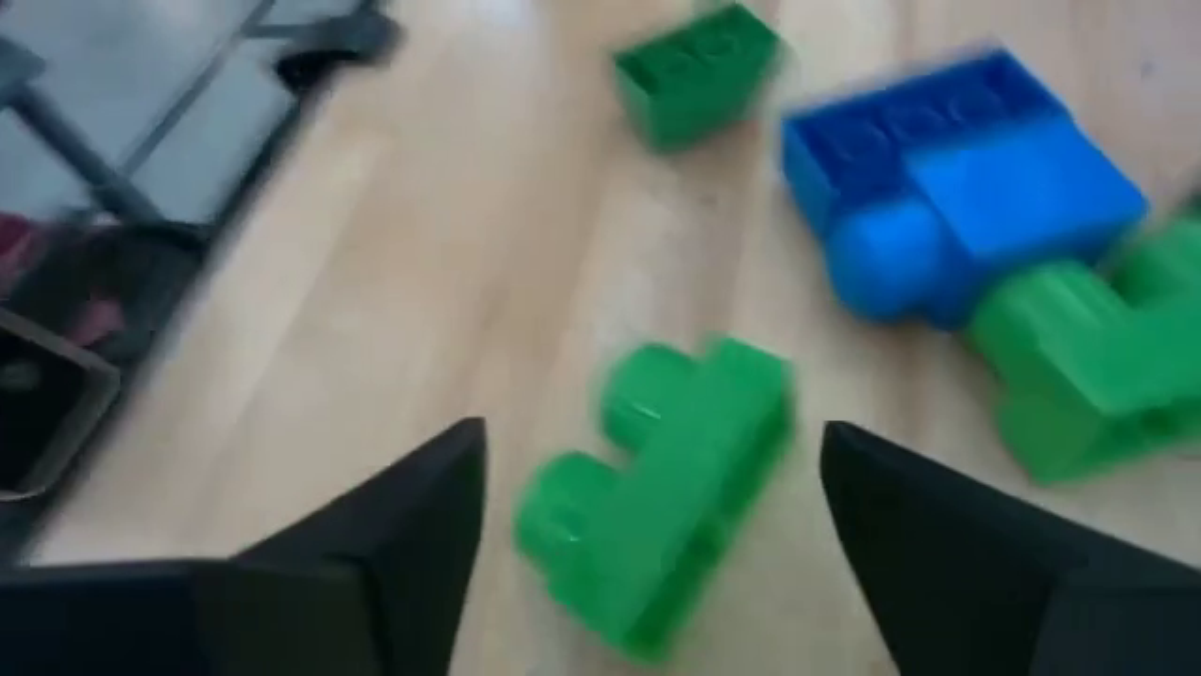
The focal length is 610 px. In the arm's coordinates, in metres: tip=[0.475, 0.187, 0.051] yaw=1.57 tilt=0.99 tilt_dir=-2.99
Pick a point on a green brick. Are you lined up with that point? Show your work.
Green brick: pixel (623, 528)
Spot straight below the gripper: (667, 459)
Gap right in the picture ≈ -0.009 m
Gap up in the picture ≈ -0.013 m
Picture right, in the arm's axes = (cos(yaw), sin(yaw)) = (cos(1.57), sin(1.57)) = (0.001, 1.000)
Picture up, in the arm's axes = (-sin(yaw), cos(yaw)) = (-1.000, 0.001)
Move = gap right × picture right + gap up × picture up = -0.009 × (0.001, 1.000) + (-0.013) × (-1.000, 0.001) = (0.013, -0.009) m
Target = tip + move = (0.475, 0.187) + (0.013, -0.009) = (0.488, 0.178) m
Distance to move = √(0.013² + (-0.009)²) = 0.016 m
Lined up (within 0.02 m)? 0.016 < 0.02, so yes
